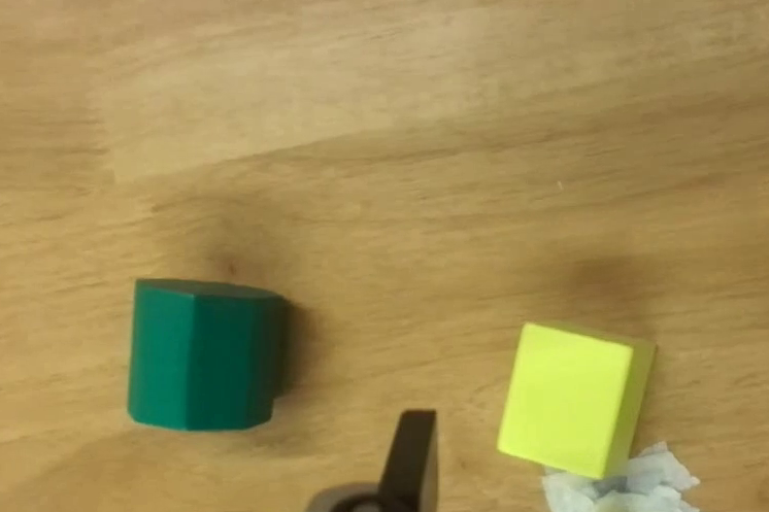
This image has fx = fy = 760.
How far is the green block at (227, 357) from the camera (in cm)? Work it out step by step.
True size ≈ 4.0 cm
Edges: (131, 351), (284, 362)
Size in the image = √((284 - 131)² + (362 - 351)²) = 153 px
Distance from the camera = focal length × true size / size in the image = 760 × 4.0 / 153 = 19.9 cm
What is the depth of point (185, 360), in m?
0.198
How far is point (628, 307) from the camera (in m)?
0.210
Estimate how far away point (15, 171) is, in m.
0.247
